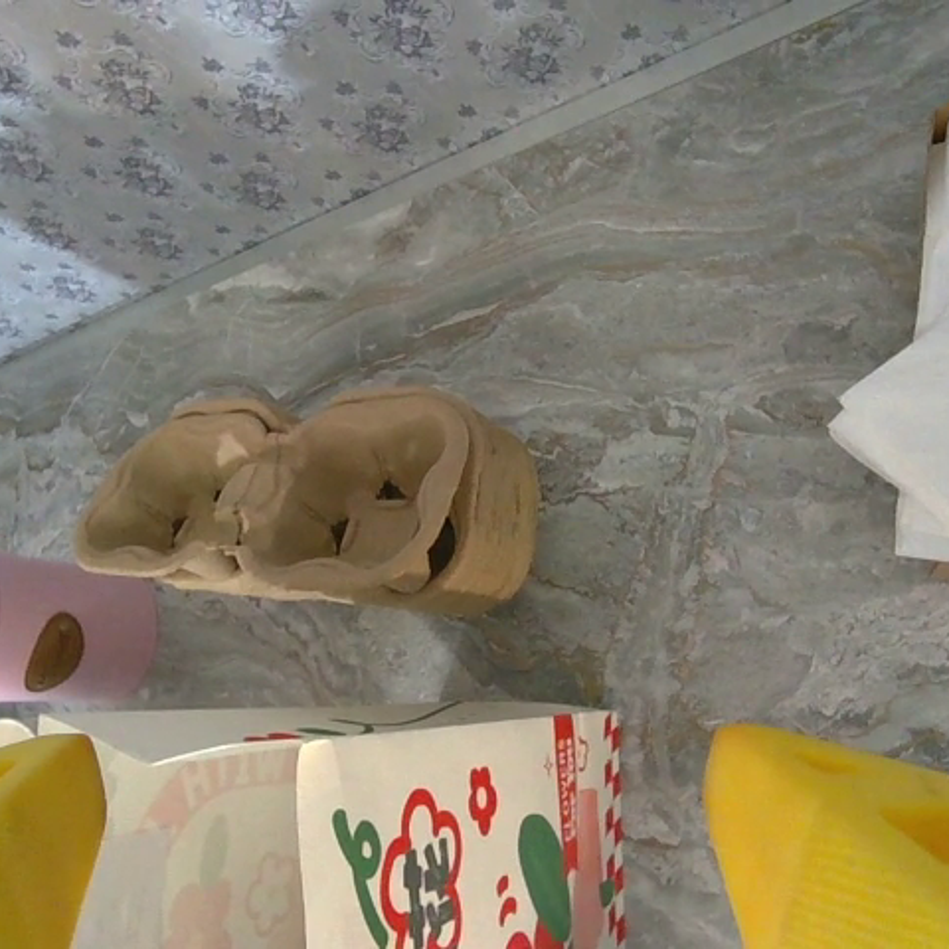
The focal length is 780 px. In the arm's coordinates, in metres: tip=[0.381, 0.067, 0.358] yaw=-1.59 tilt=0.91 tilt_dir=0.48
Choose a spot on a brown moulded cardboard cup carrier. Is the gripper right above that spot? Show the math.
Brown moulded cardboard cup carrier: pixel (315, 495)
Going straight down, the gripper lands at: (780, 737)
Offset right in the image ≈ -0.175 m
Offset up in the image ≈ 0.118 m
Image right, in the arm's axes = (cos(yaw), sin(yaw)) = (cos(-1.59), sin(-1.59)) = (-0.019, -1.000)
Image up, in the arm's axes = (-sin(yaw), cos(yaw)) = (1.000, -0.019)
Move = offset right × image right + offset up × image up = -0.175 × (-0.019, -1.000) + 0.118 × (1.000, -0.019) = (0.121, 0.173) m
Target = tip + move = (0.381, 0.067) + (0.121, 0.173) = (0.502, 0.240) m
Length of the move = √(0.121² + 0.173²) = 0.211 m
Lined up (within 0.02 m)? 0.211 ≥ 0.02, so no
